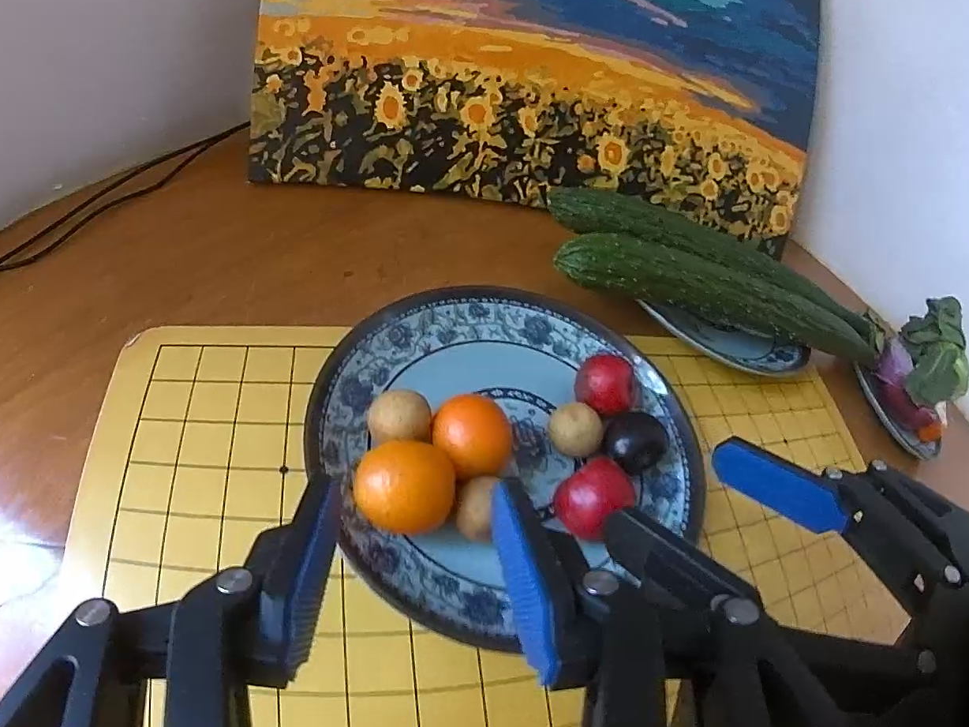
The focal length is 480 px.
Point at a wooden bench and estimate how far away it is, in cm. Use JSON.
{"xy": [244, 252], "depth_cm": 28.2}
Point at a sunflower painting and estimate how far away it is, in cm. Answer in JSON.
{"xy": [534, 23], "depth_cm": 27.5}
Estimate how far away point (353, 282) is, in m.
0.272
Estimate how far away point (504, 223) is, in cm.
33.1
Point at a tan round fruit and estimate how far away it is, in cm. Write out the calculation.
Position in the image: (400, 416)
Endpoints: (367, 419), (432, 413)
Apparent span = √((432 − 367)² + (419 − 413)²) = 65 px
True span ≈ 2.4 cm
Depth = focal length × true span ÷ apparent span = 480 × 2.4 ÷ 65 = 17.7 cm
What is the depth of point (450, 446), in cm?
17.2
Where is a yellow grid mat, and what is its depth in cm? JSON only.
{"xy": [212, 425], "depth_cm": 19.6}
